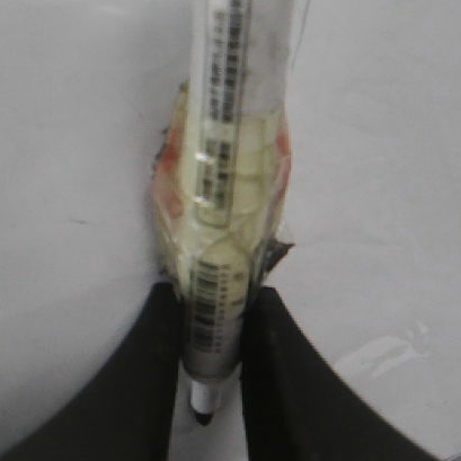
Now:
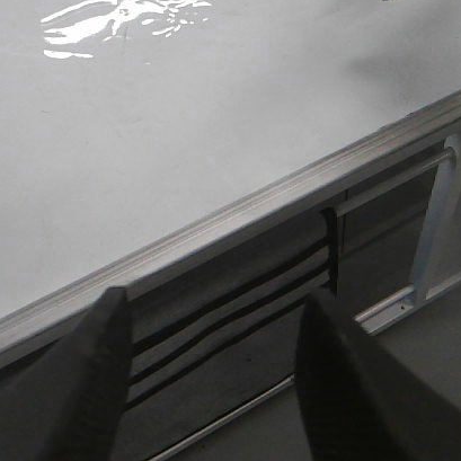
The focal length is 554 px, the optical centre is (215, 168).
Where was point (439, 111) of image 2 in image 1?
out of view
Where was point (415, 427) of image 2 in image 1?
on the gripper
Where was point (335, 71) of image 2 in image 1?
out of view
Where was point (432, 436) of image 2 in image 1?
on the gripper
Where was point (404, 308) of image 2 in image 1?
out of view
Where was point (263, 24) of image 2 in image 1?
out of view
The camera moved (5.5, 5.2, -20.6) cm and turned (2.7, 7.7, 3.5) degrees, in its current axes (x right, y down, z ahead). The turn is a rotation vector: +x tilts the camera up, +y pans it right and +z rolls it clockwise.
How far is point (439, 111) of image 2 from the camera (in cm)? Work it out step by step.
Match in image 1: out of view, so can't triangulate
Estimated depth ≈ 40.6 cm
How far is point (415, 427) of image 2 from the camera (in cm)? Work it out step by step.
Match in image 1: it moves with the camera, so can't triangulate
Estimated depth ≈ 6.9 cm
